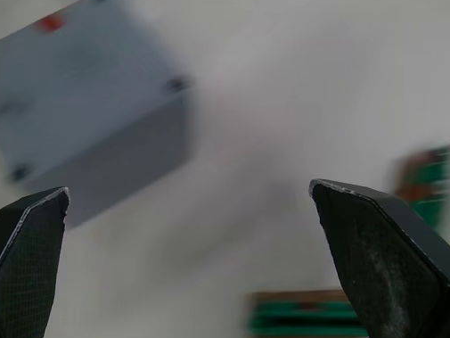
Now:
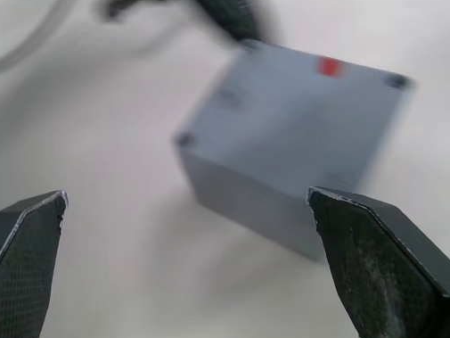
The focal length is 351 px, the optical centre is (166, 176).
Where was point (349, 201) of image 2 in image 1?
on the gripper
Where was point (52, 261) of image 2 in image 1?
on the gripper
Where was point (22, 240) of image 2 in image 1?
on the gripper
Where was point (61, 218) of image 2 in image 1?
on the gripper
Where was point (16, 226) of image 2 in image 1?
on the gripper
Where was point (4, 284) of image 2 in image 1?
on the gripper
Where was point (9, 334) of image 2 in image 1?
on the gripper
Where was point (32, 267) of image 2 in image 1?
on the gripper
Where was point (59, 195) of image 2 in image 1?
on the gripper
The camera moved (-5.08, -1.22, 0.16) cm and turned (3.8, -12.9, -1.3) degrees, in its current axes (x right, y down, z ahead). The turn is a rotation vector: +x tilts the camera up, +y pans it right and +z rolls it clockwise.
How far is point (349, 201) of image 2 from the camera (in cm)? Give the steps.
Same point in image 1: it moves with the camera, so can't triangulate
Depth ≈ 8.2 cm
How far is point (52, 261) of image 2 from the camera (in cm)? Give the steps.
Same point in image 1: it moves with the camera, so can't triangulate
Depth ≈ 9.1 cm
